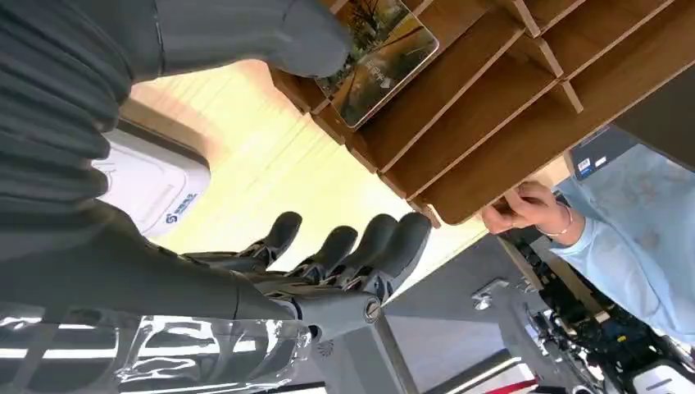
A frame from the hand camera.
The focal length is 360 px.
Give me the range from the camera to the card at (377,49). Answer in meters. A rough figure will do. Number only.
=> 0.16
Quick one: depth of the spot at pixel (620,57) in meters? A rough figure will do. Number only.
=> 0.19
I want to know how far the spot at pixel (378,163) is from the camera. Answer in meters. A rough figure will do. Number only.
=> 0.20
Please tell me the depth of the spot at pixel (644,176) as seen from the camera. Answer in meters. A rough figure will do. Number only.
=> 0.72
The card at (377,49) and the spot at pixel (620,57): distance in meters? A rough figure will do. Number only.
=> 0.14
I'd like the distance from the camera to the spot at pixel (577,286). Answer in meters. A rough figure will do. Number only.
=> 1.94
Determine the distance from the spot at pixel (401,75) to the spot at pixel (378,163). Answer in meters. A rough figure will do. Number only.
=> 0.06
What's the camera depth reading for the spot at pixel (617,326) in meters? A rough figure will do. Number only.
=> 1.75
